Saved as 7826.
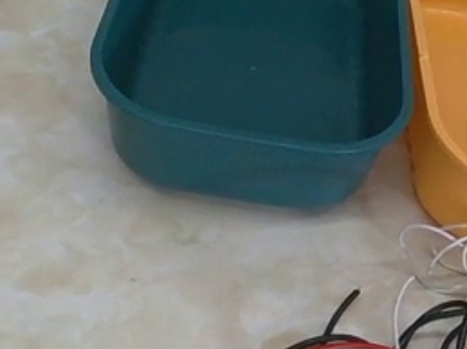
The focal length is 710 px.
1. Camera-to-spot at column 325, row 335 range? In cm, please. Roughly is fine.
33 centimeters
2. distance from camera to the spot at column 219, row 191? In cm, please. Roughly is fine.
37 centimeters
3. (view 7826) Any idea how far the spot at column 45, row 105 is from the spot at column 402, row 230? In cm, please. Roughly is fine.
21 centimeters
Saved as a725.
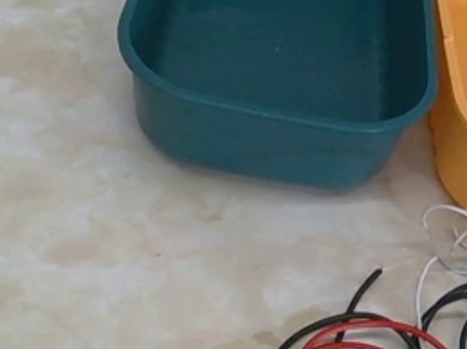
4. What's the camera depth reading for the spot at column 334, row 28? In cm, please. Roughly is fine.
47 centimeters
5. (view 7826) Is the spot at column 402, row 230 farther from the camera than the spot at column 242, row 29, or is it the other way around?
The spot at column 242, row 29
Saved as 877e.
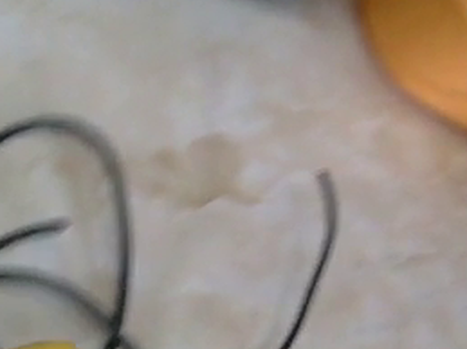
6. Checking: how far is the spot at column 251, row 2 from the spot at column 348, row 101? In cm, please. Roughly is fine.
6 centimeters
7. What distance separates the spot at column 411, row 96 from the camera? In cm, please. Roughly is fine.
35 centimeters
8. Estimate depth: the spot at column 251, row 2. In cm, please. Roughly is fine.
30 centimeters
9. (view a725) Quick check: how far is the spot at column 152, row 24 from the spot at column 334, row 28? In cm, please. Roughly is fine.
13 centimeters
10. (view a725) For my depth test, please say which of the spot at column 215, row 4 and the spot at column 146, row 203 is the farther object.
The spot at column 215, row 4
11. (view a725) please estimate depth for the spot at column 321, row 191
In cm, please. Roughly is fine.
38 centimeters
